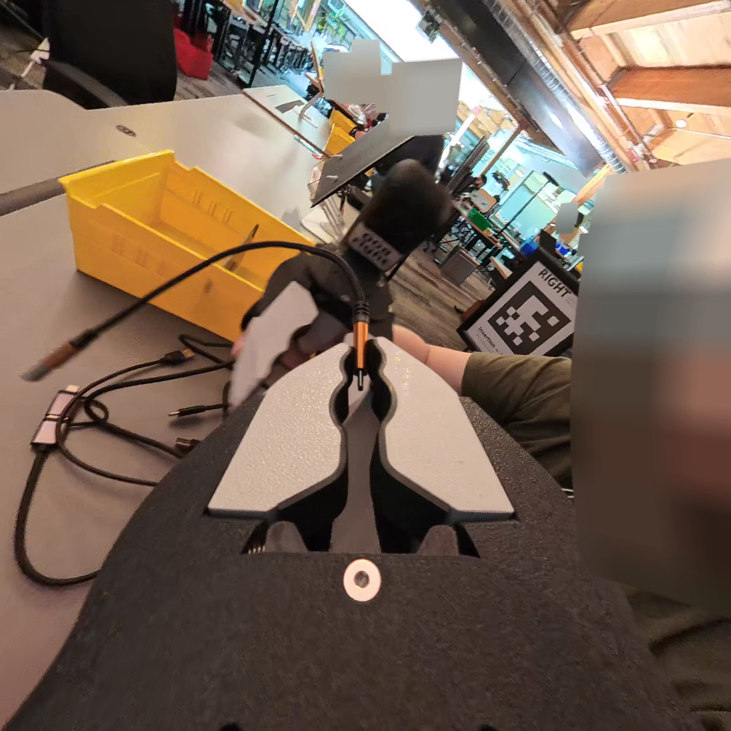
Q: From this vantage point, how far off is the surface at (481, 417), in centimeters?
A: 8.8 cm
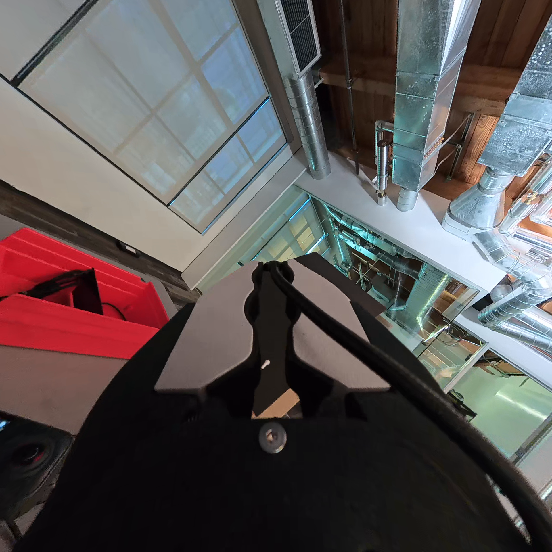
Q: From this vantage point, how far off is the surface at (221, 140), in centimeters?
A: 309.8 cm
